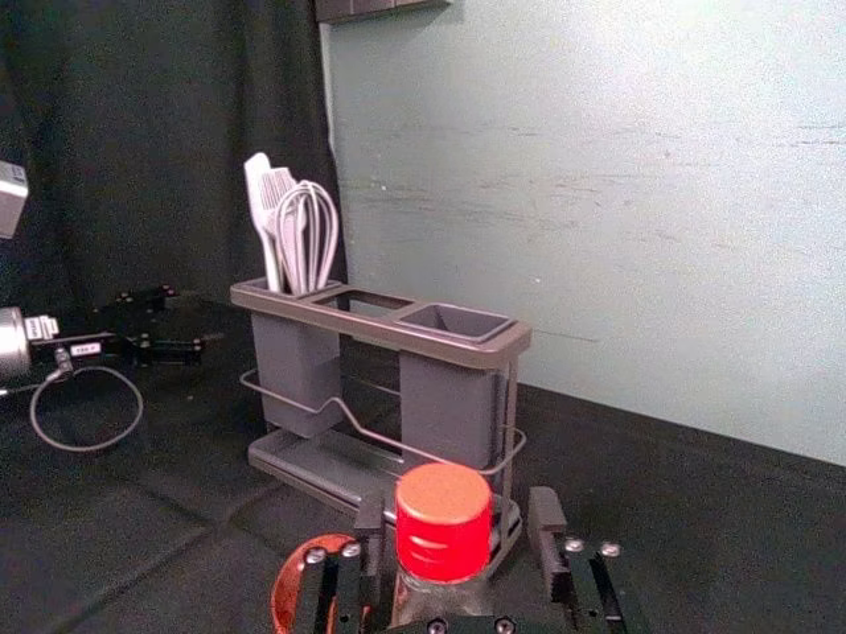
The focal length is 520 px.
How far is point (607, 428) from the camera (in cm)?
50.9
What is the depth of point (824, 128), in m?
0.618
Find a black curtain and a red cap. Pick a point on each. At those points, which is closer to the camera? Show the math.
Black curtain: pixel (160, 147), depth ≈ 84.9 cm
Red cap: pixel (443, 522), depth ≈ 14.5 cm
Comparison: 14.5 < 84.9
Closer to the camera: red cap
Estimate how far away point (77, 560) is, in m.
0.362
